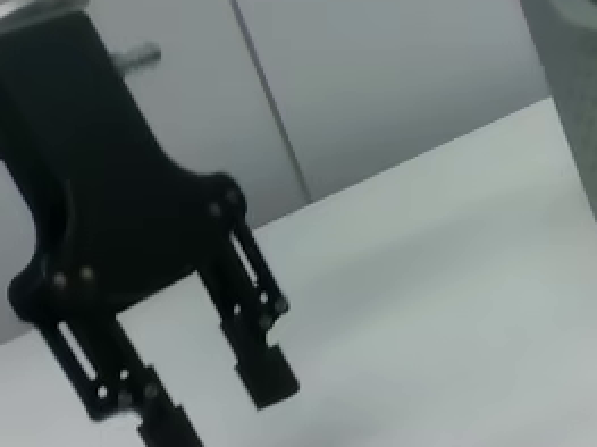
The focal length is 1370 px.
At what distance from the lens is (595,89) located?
47.6cm

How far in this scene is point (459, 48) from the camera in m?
0.962

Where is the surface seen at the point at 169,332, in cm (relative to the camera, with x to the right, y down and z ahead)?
(-7.0, 5.9, 74.6)

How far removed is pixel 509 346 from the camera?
1.961 ft

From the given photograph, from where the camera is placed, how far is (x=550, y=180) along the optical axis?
0.748 metres

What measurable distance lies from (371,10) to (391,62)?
40 millimetres

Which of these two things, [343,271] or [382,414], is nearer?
[382,414]

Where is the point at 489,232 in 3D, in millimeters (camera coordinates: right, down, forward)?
(99, 5, 714)

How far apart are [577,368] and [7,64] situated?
263 millimetres

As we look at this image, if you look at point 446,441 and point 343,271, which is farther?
point 343,271

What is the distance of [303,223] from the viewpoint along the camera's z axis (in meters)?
0.826

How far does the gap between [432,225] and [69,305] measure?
1.122 feet

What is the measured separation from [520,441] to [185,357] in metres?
0.230

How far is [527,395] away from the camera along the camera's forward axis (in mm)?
555

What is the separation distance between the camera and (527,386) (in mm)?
560

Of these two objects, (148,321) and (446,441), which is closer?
(446,441)

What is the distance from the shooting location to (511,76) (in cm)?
97.2

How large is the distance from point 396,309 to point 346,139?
1.031 feet

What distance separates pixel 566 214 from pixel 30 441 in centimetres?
29.2

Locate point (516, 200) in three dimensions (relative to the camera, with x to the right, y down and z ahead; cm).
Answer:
(11.7, -1.2, 73.9)

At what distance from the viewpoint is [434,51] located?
0.959m
